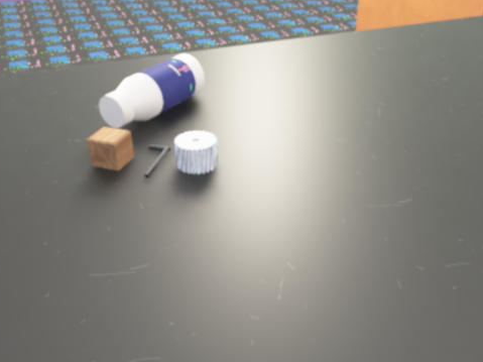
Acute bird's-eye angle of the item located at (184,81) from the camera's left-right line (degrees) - 58 degrees
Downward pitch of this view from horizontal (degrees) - 30 degrees
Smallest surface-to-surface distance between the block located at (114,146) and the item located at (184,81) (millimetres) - 33 mm
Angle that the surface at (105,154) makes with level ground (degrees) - 90 degrees
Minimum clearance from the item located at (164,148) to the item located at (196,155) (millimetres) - 13 mm
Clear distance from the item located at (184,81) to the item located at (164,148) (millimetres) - 35 mm
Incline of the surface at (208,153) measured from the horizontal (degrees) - 89 degrees
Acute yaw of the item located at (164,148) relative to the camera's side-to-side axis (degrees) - 77 degrees
